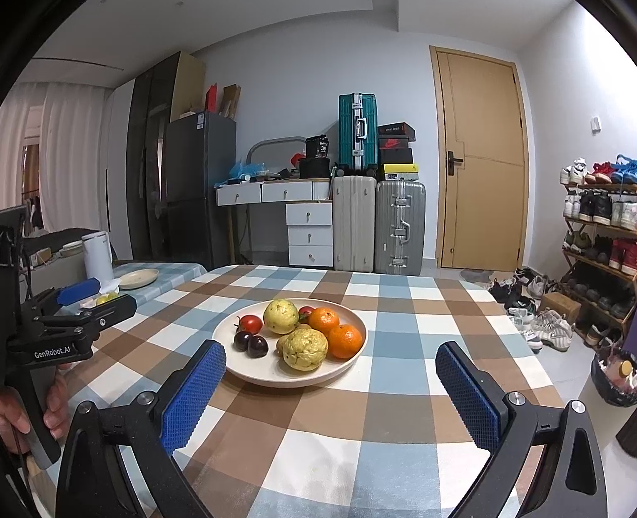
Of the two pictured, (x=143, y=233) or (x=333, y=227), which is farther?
(x=143, y=233)

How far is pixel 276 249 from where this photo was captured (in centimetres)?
333.1

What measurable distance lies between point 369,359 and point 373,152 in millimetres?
2204

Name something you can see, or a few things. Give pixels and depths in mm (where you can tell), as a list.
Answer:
- tomato (250,323): 409 mm
- cream plate (252,371)

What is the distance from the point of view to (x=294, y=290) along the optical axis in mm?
635

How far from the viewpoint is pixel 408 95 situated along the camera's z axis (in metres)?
2.63

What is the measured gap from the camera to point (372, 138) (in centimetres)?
215.7

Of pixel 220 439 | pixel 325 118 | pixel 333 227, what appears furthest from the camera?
pixel 325 118

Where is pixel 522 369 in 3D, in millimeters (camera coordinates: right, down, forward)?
(313, 165, 271)

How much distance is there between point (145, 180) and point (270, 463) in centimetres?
380.5

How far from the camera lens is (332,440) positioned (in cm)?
21.4

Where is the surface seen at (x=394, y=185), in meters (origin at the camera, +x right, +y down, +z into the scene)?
(0.658, -0.649, 2.113)

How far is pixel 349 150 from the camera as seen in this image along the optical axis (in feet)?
7.23

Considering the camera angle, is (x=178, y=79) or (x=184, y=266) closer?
(x=184, y=266)

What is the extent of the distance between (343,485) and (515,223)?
377.9 cm

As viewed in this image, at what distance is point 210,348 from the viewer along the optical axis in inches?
4.07

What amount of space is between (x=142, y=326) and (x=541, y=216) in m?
3.89

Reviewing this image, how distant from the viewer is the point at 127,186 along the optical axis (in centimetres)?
293.8
